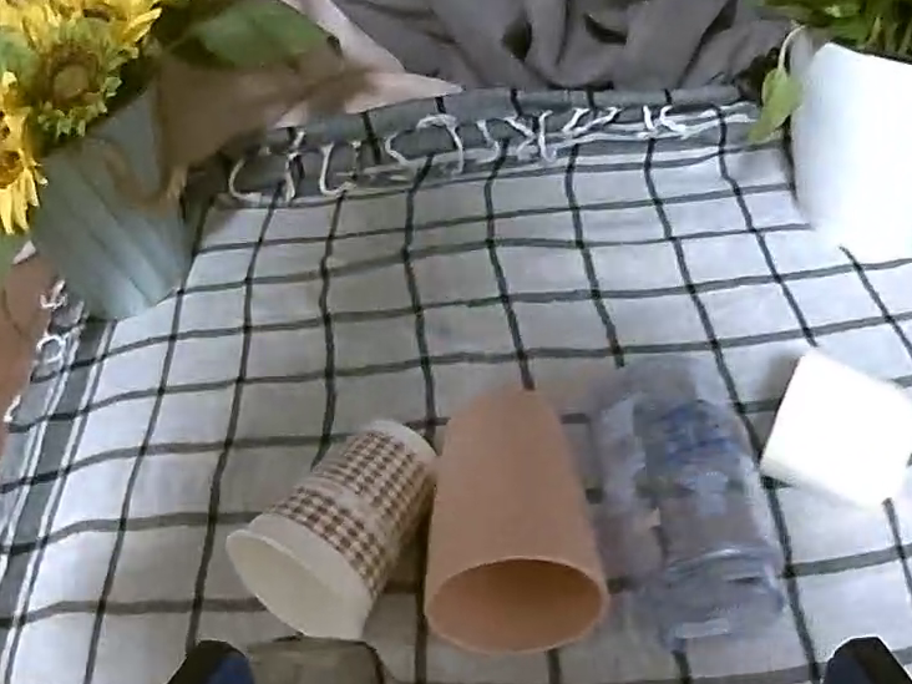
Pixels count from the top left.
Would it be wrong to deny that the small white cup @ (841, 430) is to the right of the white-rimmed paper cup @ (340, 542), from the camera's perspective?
yes
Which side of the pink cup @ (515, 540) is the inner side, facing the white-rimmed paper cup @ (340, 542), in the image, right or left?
left
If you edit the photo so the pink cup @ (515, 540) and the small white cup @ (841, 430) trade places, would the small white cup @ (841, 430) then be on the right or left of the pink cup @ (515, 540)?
left
